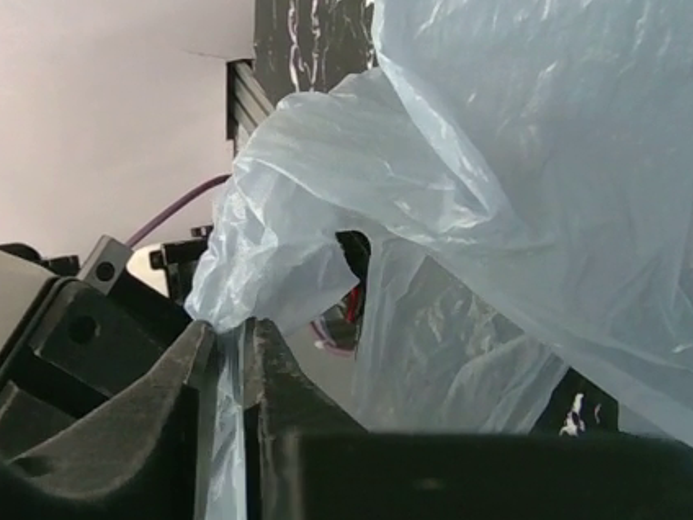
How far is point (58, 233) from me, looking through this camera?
Approximately 82 centimeters.
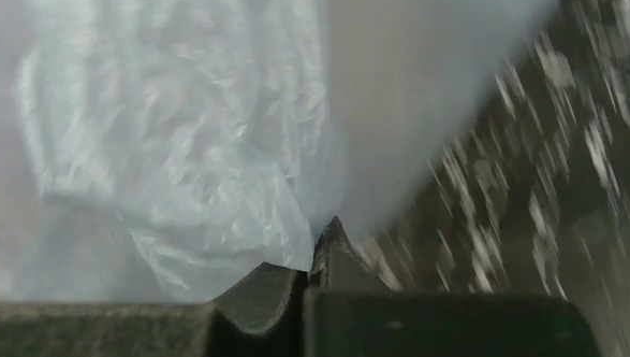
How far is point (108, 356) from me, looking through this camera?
Approximately 3 centimeters.
